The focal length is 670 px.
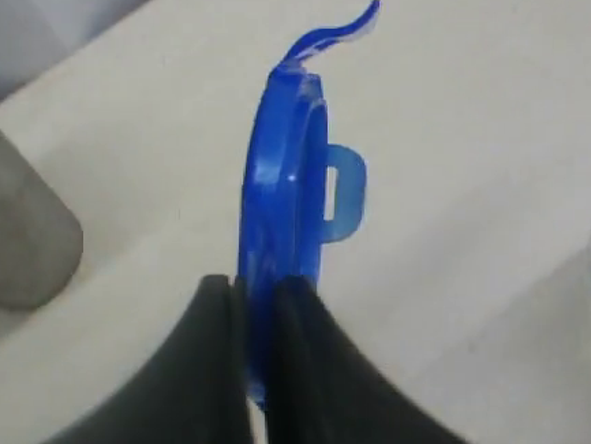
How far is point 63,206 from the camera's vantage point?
35.0 centimetres

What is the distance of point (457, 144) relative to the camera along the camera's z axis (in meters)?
0.341

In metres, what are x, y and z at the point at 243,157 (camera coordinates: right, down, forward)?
(-0.028, -0.035, 0.365)

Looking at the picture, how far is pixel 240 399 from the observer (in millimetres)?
77

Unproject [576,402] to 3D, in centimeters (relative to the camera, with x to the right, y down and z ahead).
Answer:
(11.2, 7.1, 28.1)

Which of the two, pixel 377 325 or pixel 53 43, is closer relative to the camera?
pixel 377 325

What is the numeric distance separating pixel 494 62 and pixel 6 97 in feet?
0.987

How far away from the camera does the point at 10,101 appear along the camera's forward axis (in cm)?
42.3

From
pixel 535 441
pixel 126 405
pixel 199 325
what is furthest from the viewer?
pixel 535 441

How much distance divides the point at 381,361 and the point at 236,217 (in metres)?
0.104

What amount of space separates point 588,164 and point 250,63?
0.190 m

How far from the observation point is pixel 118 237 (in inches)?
14.21

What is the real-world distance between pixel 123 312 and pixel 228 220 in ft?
0.231

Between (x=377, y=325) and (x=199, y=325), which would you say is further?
(x=377, y=325)

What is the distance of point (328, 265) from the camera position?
328mm

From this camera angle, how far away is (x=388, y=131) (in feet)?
1.157

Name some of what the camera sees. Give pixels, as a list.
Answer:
- blue lid (291, 168)

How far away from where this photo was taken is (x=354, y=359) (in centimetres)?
9.0
